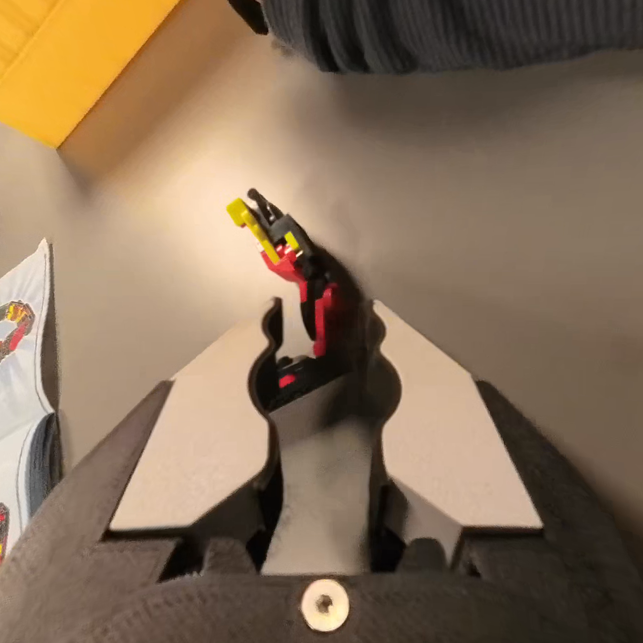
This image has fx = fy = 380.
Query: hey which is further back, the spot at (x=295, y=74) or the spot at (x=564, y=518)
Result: The spot at (x=295, y=74)
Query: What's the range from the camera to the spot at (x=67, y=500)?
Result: 66 millimetres
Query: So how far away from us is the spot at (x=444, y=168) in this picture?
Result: 164 millimetres
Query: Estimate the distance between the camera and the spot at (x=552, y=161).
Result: 145 millimetres
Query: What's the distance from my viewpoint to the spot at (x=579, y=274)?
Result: 129 millimetres
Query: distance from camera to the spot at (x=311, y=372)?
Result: 146 millimetres
